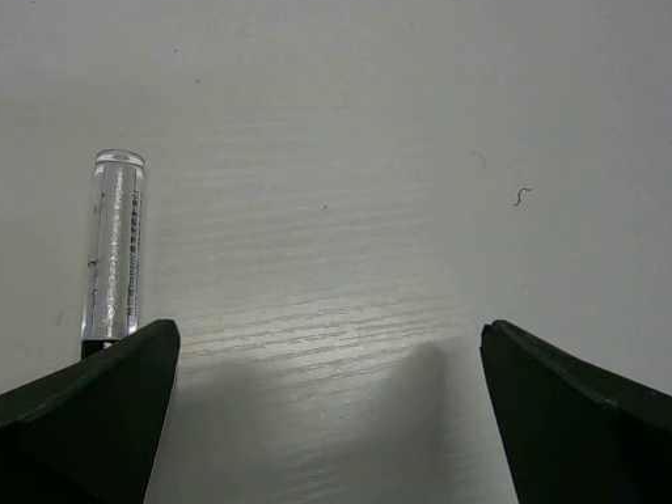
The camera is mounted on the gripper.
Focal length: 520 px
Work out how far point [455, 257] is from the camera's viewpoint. Somewhere near 7.1 in.
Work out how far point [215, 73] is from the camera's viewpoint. Somewhere near 7.0 in.
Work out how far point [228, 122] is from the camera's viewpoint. Somewhere near 6.9 in.
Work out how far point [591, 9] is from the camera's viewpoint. Somewhere near 8.9 in.
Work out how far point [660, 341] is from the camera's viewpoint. Somewhere near 7.4 in.
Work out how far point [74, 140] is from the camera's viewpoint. Somewhere near 6.4 in.
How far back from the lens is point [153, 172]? 6.5 in from the camera.
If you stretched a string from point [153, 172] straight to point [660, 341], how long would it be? ~7.5 in
